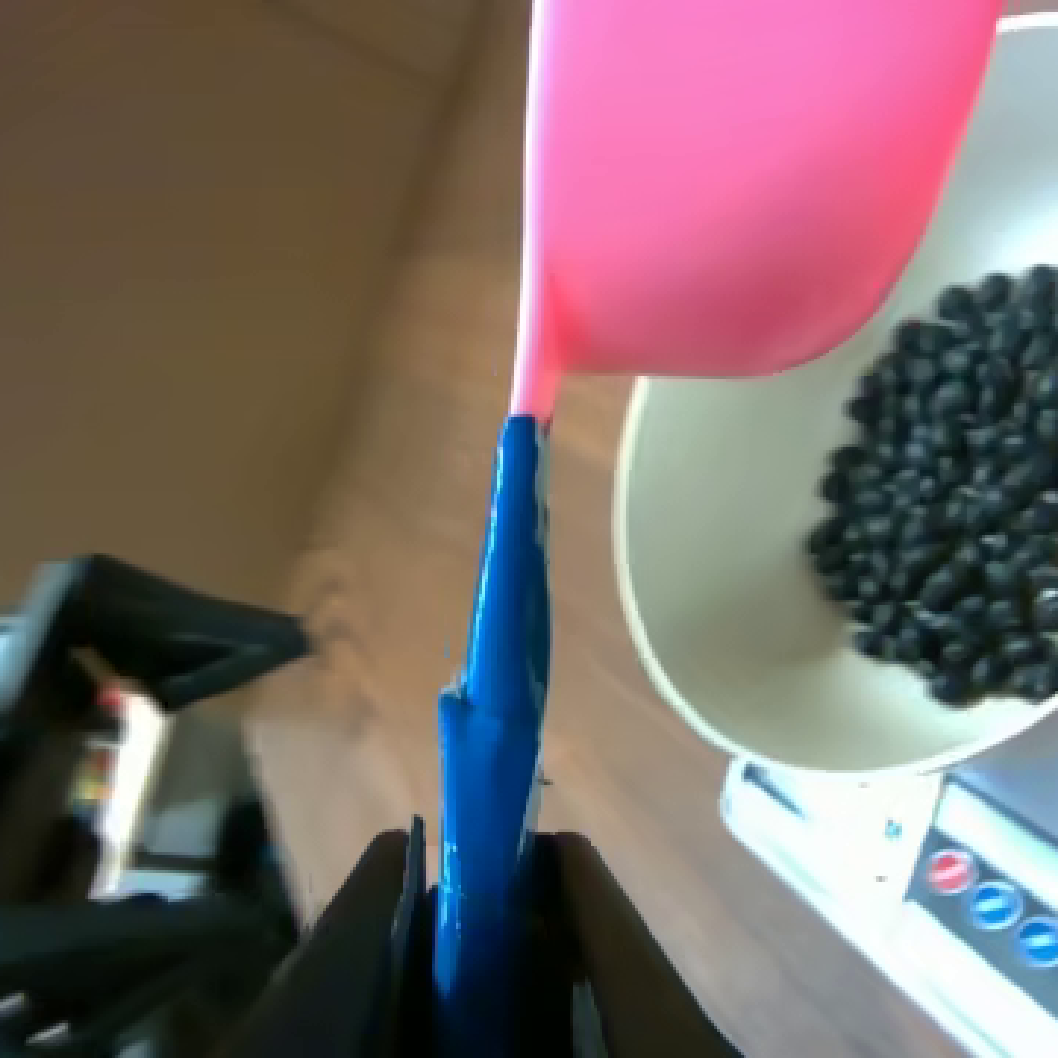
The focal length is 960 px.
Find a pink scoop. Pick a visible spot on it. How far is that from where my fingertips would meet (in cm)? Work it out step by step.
Where the fingertips would meet: at (484, 877), depth ~ 9.5 cm
Pink scoop: at (747, 121), depth ~ 9.6 cm
Forward = object depth - fingertip depth = 9.6 - 9.5 = 0.1 cm
Right of the fingertips ~ 2.7 cm
Down from the fingertips ~ -7.6 cm
Total distance = sqrt(forward**2 + right**2 + down**2) = sqrt(0.1**2 + 2.7**2 + (-7.6)**2) = 8.1 cm
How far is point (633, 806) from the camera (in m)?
0.409
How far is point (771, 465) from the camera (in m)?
0.291
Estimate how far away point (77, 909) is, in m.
0.233
